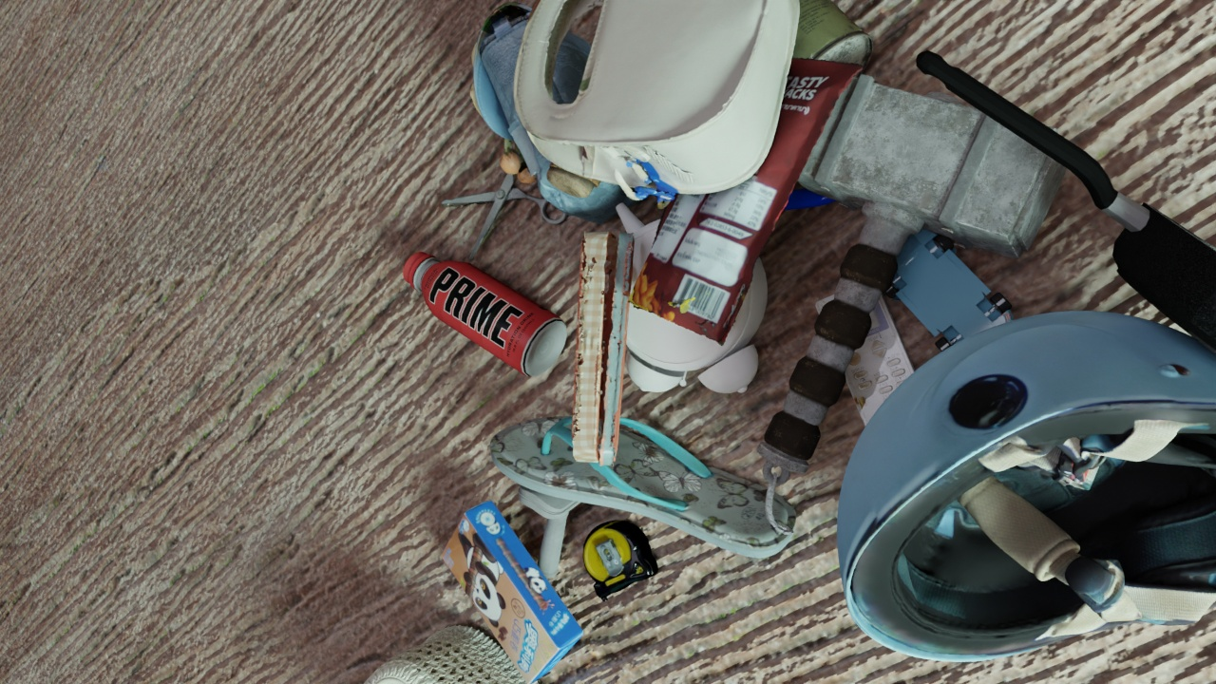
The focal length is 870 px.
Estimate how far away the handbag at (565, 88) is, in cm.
76.1
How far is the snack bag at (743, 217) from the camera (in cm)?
62.7
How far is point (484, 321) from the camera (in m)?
0.797
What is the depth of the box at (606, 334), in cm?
68.3
